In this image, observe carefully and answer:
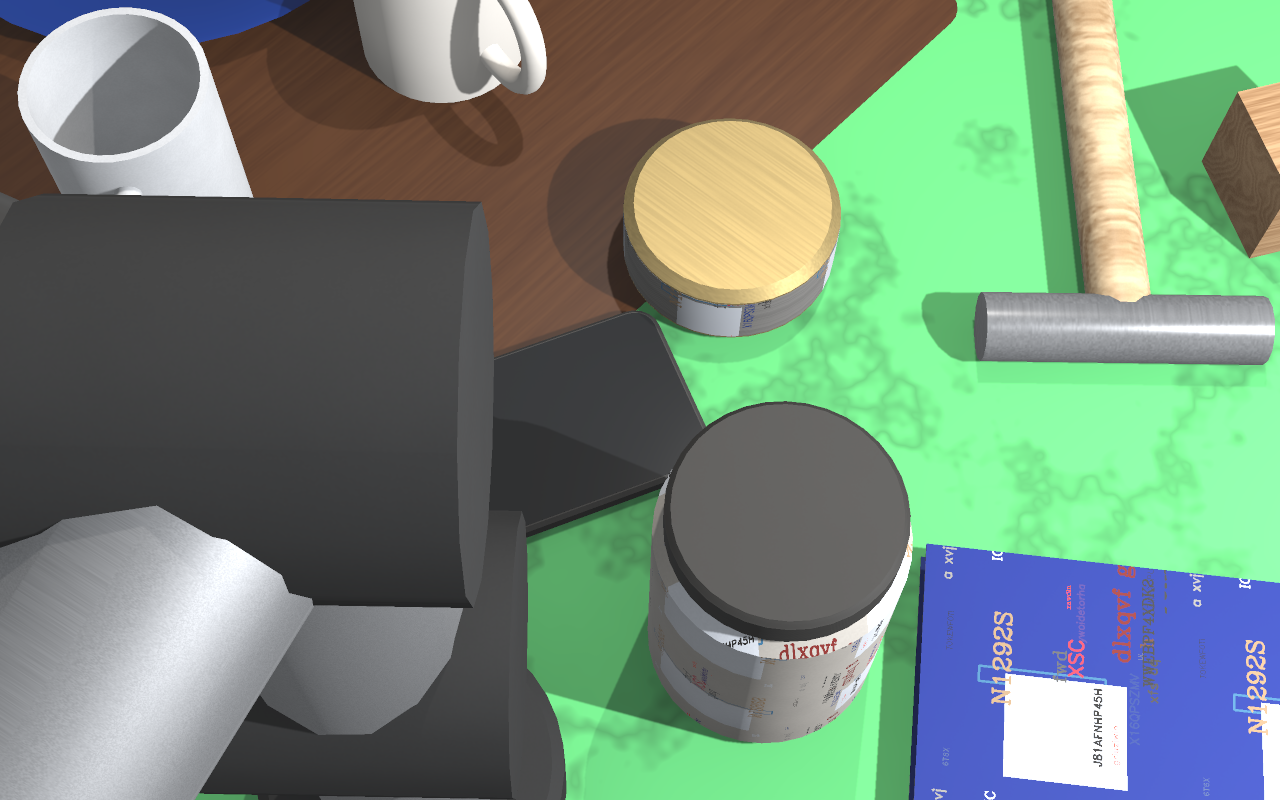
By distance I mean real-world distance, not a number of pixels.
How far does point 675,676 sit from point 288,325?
32.8 cm

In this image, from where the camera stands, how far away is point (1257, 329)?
0.685 metres

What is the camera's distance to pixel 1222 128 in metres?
0.724

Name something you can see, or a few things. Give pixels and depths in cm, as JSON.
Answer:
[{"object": "can", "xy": [730, 227], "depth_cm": 69.1}, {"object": "hammer", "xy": [1112, 243], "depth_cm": 70.1}]

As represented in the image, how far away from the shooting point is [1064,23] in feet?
2.476

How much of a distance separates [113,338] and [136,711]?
65 mm

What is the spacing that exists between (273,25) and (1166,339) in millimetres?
395

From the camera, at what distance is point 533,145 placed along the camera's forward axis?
748 mm

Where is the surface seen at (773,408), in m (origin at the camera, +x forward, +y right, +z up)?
(0.561, 0.042, -0.003)

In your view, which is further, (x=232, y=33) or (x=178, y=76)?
(x=232, y=33)

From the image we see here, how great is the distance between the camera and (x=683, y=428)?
2.239 ft

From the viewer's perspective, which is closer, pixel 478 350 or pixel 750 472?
pixel 478 350

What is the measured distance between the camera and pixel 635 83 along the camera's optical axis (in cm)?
76.2

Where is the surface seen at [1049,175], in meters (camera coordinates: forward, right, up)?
(0.744, 0.170, 0.093)

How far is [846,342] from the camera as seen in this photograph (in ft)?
2.326

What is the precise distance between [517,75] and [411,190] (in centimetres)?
6.5

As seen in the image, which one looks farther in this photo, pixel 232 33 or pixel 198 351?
pixel 232 33

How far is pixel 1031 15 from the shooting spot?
0.781 meters
